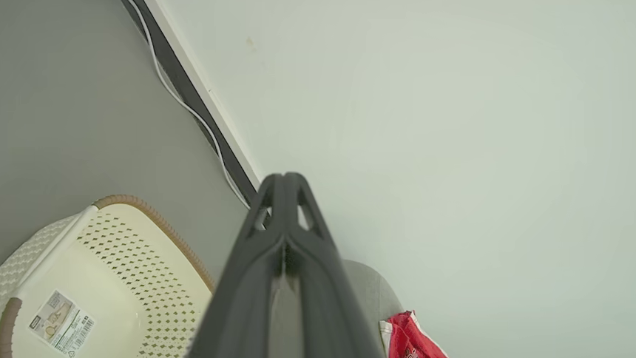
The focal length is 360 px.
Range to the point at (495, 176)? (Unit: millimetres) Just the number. 712
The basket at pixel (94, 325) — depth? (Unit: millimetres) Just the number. 433
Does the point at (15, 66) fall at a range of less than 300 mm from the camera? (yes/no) no
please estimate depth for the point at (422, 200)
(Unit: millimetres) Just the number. 774
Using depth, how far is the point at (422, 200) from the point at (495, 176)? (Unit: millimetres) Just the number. 139
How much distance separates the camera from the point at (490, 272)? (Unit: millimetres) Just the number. 887
